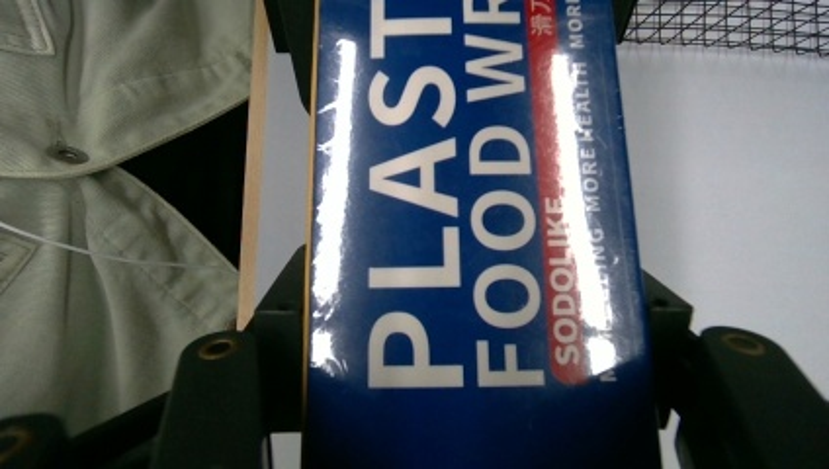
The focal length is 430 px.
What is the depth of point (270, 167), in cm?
25.2
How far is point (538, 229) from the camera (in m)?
0.07
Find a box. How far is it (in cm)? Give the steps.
Pixel: (479, 346)
Endpoints: (309, 234), (634, 234)
Span in the image = 634 - 309 = 325 px
Actual span ≈ 5.3 cm
Depth = focal length * actual span / span in the image = 430 * 5.3 / 325 = 7.0 cm
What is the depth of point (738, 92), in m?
0.25
